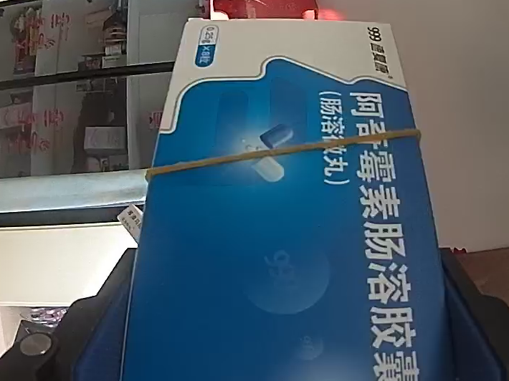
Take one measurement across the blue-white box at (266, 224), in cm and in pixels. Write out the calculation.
Physical size ≈ 7.5 cm
Opposite edges: (143, 224), (433, 224)
Apparent size = 433 - 143 = 290 px
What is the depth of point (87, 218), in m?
1.238
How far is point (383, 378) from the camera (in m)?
0.085
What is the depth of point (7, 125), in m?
1.638
